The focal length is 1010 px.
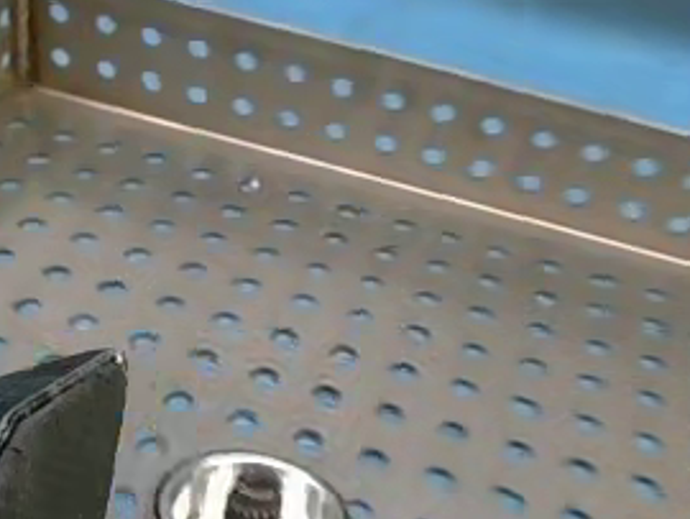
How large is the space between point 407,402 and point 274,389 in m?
0.032

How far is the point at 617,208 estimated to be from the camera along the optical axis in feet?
1.009

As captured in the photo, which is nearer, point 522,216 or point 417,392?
point 417,392

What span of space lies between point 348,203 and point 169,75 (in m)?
0.070

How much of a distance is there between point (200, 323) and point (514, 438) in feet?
0.270

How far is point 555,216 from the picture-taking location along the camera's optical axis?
1.024 feet

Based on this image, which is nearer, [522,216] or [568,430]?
[568,430]

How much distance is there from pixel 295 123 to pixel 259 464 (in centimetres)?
15.1

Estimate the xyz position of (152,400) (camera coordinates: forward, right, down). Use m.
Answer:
(0.229, -0.044, 0.032)

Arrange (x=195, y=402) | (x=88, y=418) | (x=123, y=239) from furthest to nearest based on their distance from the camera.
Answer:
(x=123, y=239) → (x=195, y=402) → (x=88, y=418)

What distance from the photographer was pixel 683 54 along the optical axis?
43.3 centimetres

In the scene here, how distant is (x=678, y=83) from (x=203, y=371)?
258 mm

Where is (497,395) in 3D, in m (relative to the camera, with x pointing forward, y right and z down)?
(0.247, 0.037, 0.034)

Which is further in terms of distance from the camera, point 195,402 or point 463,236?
point 463,236

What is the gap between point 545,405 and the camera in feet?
0.807

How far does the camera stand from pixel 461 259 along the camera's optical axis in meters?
0.292

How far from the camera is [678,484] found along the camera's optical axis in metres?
0.231

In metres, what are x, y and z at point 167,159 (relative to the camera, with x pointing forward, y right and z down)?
(0.310, -0.054, -0.030)

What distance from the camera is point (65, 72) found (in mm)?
324

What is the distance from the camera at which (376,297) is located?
27.1cm

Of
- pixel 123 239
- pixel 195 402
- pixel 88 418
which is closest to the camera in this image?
pixel 88 418

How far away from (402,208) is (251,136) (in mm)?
55

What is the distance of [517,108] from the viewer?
11.79 inches
